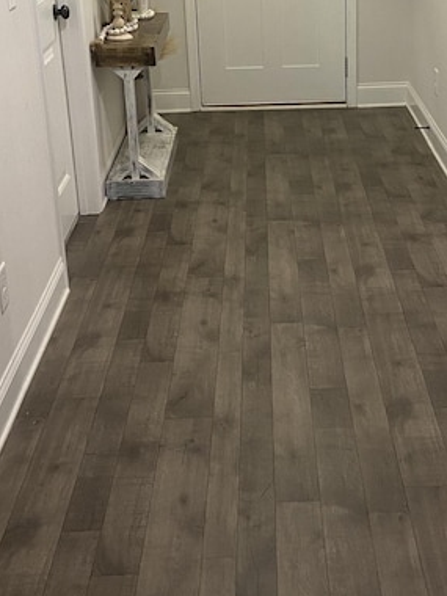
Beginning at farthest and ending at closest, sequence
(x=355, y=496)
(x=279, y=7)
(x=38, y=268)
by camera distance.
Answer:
(x=279, y=7)
(x=38, y=268)
(x=355, y=496)

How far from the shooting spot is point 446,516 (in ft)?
8.23

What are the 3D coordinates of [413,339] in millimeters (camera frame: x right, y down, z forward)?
(637, 137, 3345)

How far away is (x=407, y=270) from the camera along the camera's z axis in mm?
3861

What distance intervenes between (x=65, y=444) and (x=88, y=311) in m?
0.87

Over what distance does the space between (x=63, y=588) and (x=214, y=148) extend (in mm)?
3470

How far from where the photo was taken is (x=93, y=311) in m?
3.69

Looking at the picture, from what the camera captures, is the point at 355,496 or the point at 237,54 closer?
the point at 355,496

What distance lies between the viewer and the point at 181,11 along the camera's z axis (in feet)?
19.5

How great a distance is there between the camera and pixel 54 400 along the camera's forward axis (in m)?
3.13

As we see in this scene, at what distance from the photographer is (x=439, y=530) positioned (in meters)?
2.47

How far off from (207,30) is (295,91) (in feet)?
2.19

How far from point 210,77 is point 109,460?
3.77 metres

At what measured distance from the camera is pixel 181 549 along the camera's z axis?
2.45 metres

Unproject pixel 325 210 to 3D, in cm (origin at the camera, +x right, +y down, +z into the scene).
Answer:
(47, -40, 451)

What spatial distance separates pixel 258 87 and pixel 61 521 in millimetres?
4063

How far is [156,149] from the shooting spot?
5.30m

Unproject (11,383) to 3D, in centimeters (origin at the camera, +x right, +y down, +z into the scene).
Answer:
(-63, 25, 306)

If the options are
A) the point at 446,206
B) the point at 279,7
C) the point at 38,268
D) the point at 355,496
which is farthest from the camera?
the point at 279,7

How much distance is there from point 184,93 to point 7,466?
378 centimetres

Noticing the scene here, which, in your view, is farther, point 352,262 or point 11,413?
point 352,262

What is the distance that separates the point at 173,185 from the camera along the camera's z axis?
495 centimetres
